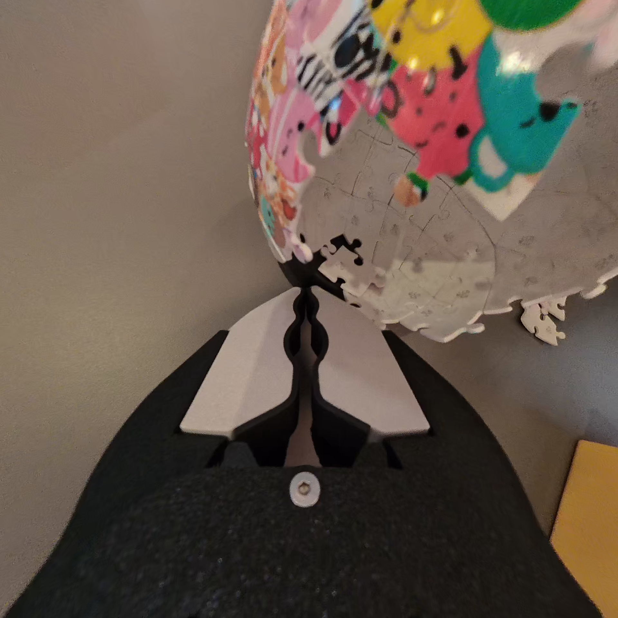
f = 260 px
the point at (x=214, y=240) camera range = 0.135 m
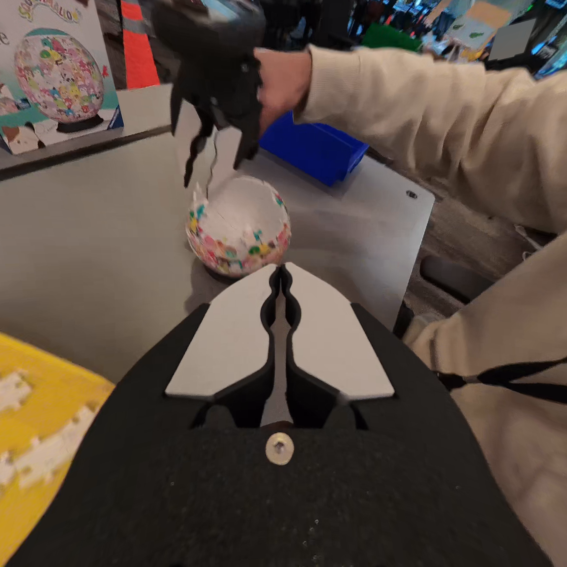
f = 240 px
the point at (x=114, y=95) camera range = 0.431 m
